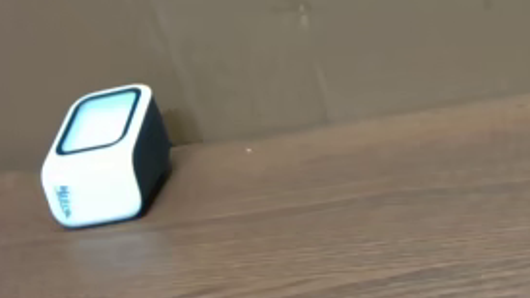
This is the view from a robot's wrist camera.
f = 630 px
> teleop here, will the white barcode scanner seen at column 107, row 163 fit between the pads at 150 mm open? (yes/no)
Yes.
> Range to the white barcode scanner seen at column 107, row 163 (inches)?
The camera is 21.6 in from the white barcode scanner seen at column 107, row 163.
